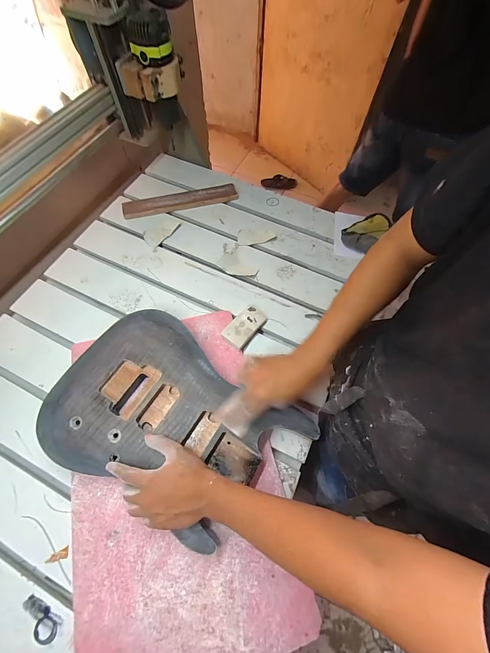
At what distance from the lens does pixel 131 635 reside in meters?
0.376

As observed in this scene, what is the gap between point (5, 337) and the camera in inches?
22.28

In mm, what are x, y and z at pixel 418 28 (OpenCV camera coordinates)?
(550, -947, 863)

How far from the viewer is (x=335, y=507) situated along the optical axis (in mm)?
523

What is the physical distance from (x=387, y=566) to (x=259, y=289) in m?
0.507

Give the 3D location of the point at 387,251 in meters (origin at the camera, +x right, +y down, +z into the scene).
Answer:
(0.200, -0.105, 0.379)

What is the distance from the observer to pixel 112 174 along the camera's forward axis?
101.2 cm

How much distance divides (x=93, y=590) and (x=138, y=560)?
6.6 cm

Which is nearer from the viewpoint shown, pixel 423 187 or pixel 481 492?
pixel 481 492

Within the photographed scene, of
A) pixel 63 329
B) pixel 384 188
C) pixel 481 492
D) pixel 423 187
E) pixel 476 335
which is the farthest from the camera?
pixel 384 188

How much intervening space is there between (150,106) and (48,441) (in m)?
0.698

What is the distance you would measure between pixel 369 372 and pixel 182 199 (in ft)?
2.046

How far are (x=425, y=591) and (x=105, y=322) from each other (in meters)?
0.615

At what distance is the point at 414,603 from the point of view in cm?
19.9

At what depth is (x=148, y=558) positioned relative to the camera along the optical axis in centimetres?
41.3

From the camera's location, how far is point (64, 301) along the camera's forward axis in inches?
23.94

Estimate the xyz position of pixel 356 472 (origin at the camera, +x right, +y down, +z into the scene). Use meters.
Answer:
(0.186, 0.242, 0.451)

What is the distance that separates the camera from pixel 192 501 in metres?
0.380

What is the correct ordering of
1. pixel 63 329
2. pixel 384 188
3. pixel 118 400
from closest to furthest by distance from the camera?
pixel 118 400 < pixel 63 329 < pixel 384 188

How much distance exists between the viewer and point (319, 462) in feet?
1.790

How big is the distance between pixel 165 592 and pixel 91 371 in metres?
0.360

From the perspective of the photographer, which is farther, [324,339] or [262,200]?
[262,200]

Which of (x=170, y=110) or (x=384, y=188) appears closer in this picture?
(x=170, y=110)
